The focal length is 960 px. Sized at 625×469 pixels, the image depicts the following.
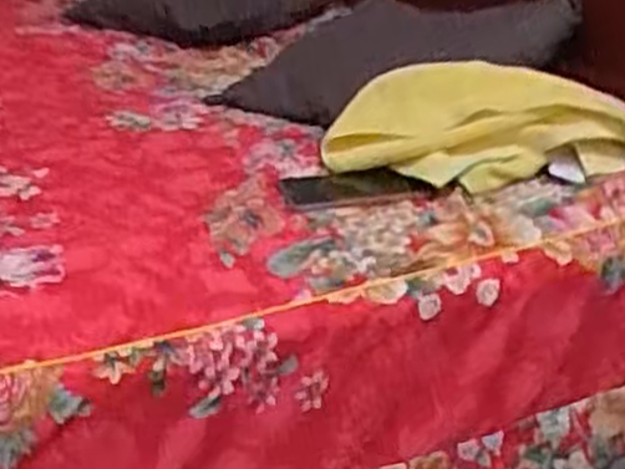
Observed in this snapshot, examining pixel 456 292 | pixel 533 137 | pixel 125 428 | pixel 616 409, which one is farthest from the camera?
pixel 533 137

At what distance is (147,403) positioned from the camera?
0.771 metres

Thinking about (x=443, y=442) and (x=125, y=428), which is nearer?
(x=125, y=428)

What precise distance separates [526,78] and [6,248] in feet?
2.085

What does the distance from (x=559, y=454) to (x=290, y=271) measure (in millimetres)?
329

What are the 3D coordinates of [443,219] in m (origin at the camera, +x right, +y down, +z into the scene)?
(0.135, -0.015, 1.001)

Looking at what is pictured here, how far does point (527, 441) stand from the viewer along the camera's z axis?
94.2cm

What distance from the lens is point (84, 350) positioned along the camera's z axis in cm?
77.7

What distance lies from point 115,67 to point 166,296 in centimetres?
75.3

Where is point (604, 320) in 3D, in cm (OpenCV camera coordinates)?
(28.4, 8.4, 94.8)

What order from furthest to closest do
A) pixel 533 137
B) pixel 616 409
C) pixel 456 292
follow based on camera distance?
pixel 533 137, pixel 616 409, pixel 456 292

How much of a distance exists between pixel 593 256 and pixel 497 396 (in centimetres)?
17.1

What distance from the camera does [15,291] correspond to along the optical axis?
85.6 cm

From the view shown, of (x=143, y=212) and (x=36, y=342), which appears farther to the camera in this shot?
(x=143, y=212)

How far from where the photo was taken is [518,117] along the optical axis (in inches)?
43.12

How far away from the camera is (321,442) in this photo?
83.6 centimetres

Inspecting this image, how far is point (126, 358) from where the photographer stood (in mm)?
774

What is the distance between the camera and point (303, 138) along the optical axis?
1203 millimetres

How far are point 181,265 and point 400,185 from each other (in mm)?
314

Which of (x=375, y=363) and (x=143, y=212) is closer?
(x=375, y=363)

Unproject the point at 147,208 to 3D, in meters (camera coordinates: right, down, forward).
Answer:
(-0.173, -0.027, 1.001)

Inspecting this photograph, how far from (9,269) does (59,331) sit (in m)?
0.121

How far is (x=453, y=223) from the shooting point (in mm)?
989
